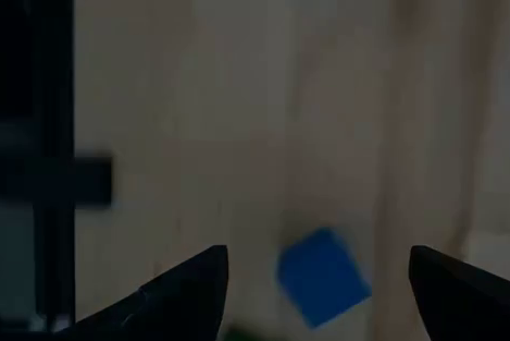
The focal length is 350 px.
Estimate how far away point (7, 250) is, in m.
0.18
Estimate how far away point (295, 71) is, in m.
0.17
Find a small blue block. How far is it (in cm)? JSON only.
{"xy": [320, 278], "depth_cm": 15.3}
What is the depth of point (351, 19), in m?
0.17
